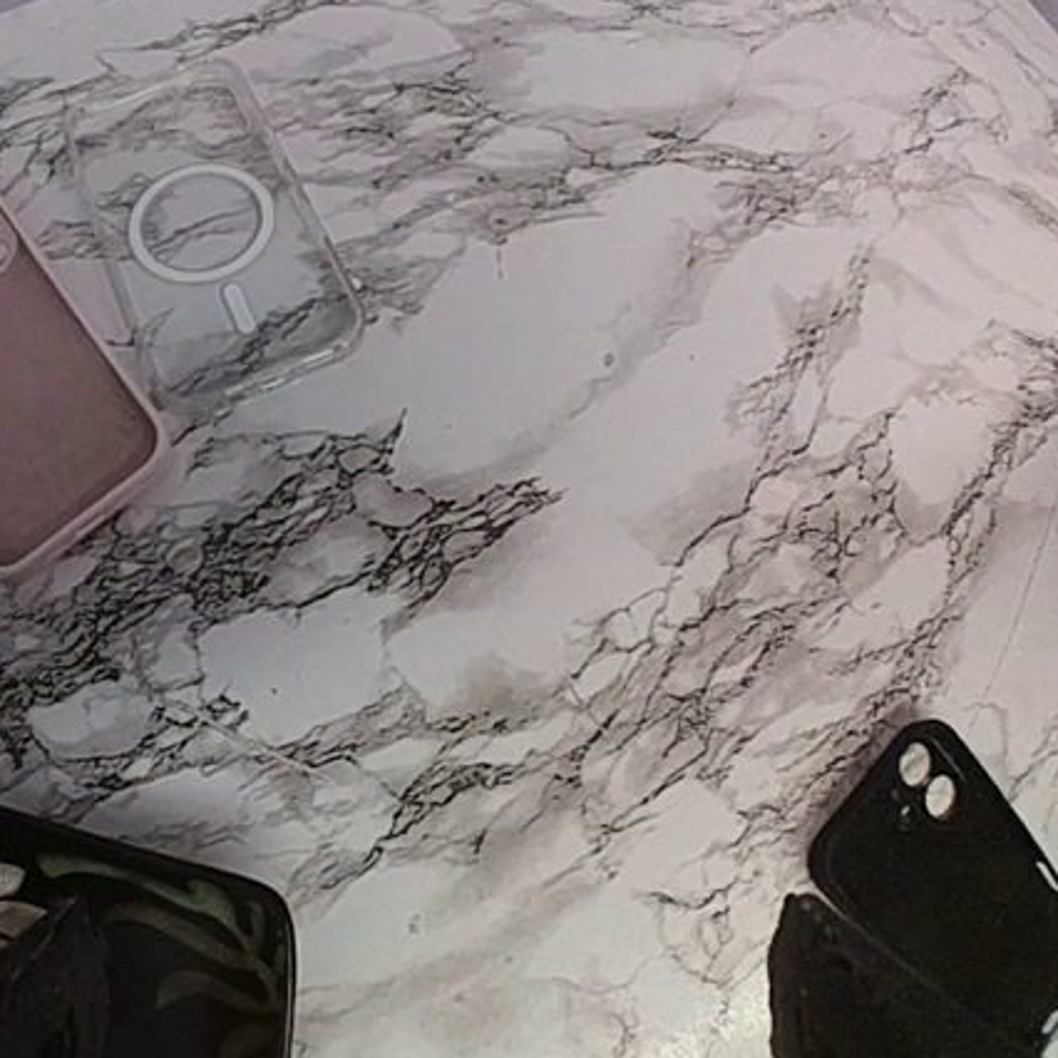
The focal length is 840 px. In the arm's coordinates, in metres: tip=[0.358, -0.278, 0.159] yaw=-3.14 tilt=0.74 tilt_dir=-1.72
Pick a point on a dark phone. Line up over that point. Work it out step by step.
Dark phone: at (927, 860)
Where the gripper would land: (370, 851)
Error right in the image ~ 0.198 m
Error up in the image ~ -0.022 m
Image right, in the arm's axes = (cos(yaw), sin(yaw)) = (cos(-3.14), sin(-3.14)) = (-1.000, -0.002)
Image up, in the arm's axes = (-sin(yaw), cos(yaw)) = (0.002, -1.000)
Move = error right * image right + error up * image up = 0.198 * (-1.000, -0.002) + (-0.022) * (0.002, -1.000) = (-0.198, 0.022) m
Target = tip + move = (0.358, -0.278) + (-0.198, 0.022) = (0.160, -0.256) m
Distance to move = sqrt((-0.198)**2 + 0.022**2) = 0.199 m
Lined up already (within 0.02 m)? 0.199 >= 0.02, so no
